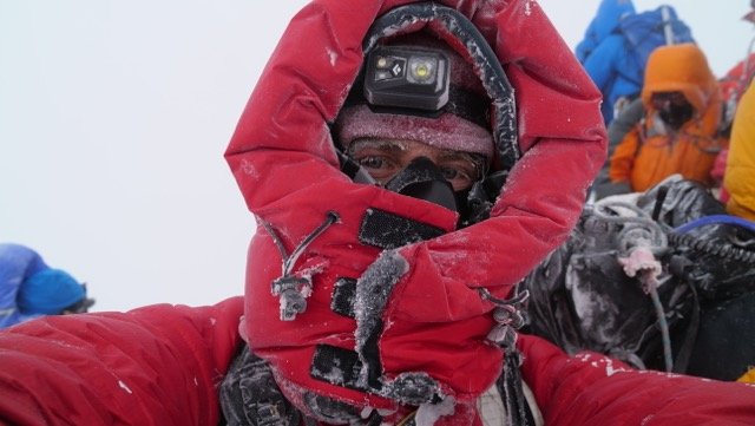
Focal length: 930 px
Estimate depth: the black face mask @ 425,184. Report lengths in cm. Roughly 98.8 centimetres.
How far off is the black headlamp strap @ 453,106 from the black face mask @ 425,184? Report lengths in cm. Roughly 12.7 centimetres.
Work out how far the black headlamp strap @ 453,106 is from the camera's viewpoint. Report lengths in cm. Roughly 106.8 centimetres.
Of the eyeglasses @ 411,150 and point 610,282, is the latter farther from the camera? Return a boolean. True
